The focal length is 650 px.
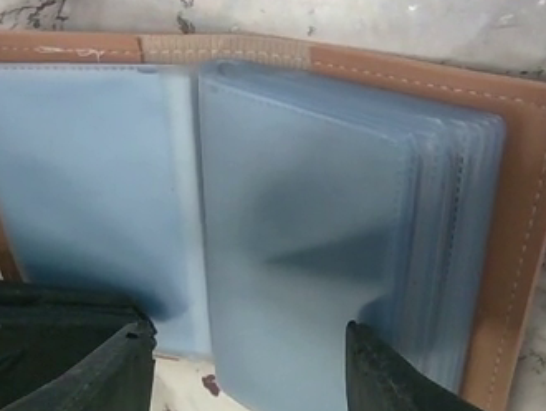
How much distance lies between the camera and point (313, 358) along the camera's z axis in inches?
6.33

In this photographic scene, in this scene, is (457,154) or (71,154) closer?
(457,154)

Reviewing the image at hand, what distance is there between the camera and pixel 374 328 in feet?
0.472

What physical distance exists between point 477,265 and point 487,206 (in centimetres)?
1.5

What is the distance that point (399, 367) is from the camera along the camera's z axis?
0.112m

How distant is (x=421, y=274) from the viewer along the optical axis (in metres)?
0.135

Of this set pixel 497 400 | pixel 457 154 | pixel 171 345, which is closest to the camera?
pixel 457 154

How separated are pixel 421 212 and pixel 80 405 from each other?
7.2 centimetres

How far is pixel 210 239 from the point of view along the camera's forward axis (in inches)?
6.69

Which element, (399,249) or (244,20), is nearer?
(399,249)

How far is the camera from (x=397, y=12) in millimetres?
137

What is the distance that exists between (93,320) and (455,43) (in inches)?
4.67

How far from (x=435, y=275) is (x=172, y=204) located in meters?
0.072

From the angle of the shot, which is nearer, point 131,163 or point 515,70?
point 515,70

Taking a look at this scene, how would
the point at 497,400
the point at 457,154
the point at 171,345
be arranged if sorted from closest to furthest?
1. the point at 457,154
2. the point at 497,400
3. the point at 171,345

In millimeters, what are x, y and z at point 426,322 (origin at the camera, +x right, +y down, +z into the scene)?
(34, 26, 141)

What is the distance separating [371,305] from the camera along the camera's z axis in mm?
142

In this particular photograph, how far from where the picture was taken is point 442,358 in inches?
5.87

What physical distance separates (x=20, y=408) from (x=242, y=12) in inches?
4.04

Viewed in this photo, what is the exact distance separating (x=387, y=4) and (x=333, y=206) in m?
0.043

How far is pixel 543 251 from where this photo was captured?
0.136m

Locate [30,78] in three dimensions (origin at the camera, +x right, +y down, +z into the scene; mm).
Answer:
(-60, -31, 162)

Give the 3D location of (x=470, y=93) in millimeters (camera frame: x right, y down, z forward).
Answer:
(39, -22, 130)
